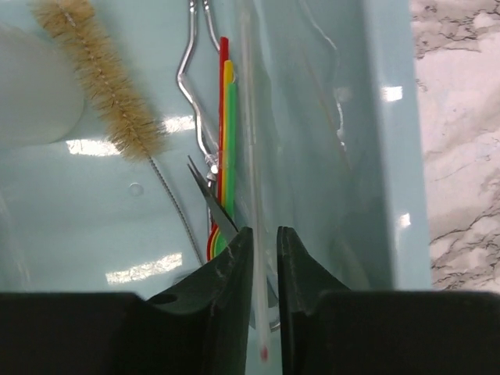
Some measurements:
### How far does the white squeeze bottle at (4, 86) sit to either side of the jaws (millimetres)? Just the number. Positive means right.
-107

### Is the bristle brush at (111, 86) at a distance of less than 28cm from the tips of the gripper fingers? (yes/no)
Yes

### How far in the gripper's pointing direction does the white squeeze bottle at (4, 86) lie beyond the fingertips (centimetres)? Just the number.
4.0

